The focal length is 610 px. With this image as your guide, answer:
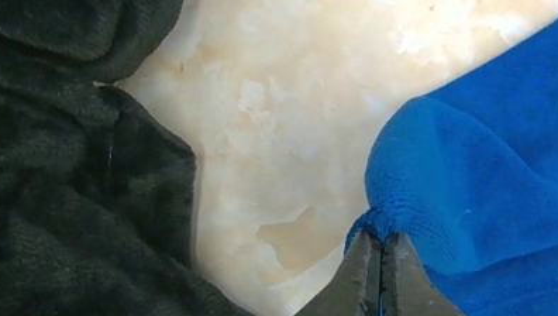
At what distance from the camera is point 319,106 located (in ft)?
1.047

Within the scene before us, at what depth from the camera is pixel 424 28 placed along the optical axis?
324 millimetres

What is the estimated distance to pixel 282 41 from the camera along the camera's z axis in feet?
1.083

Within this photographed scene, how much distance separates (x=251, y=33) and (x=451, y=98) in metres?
0.112

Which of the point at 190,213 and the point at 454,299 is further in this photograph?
the point at 190,213

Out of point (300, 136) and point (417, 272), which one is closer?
point (417, 272)

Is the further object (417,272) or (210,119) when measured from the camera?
(210,119)

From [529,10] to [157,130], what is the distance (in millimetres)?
206

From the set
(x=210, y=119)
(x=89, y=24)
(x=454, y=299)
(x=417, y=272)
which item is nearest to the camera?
(x=417, y=272)

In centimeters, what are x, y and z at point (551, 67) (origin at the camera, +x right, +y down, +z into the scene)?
(14.3, -4.8, 30.3)

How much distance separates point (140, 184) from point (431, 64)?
0.159 m

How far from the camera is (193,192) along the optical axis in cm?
31.5

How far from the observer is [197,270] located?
1.004ft

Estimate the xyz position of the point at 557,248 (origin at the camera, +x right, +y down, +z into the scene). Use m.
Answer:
(0.135, 0.044, 0.277)

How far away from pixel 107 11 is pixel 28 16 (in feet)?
0.136

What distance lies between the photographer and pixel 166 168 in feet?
0.919

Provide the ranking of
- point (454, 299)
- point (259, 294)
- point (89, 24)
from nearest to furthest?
point (89, 24) → point (454, 299) → point (259, 294)

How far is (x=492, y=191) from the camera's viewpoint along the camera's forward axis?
27.7 cm

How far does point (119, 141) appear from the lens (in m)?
0.270

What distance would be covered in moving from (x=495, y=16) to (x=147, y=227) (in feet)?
0.689

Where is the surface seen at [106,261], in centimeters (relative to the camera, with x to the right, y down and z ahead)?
(-6.3, 3.9, 24.1)

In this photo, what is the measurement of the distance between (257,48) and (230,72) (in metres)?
0.019

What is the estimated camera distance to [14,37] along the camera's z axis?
220mm
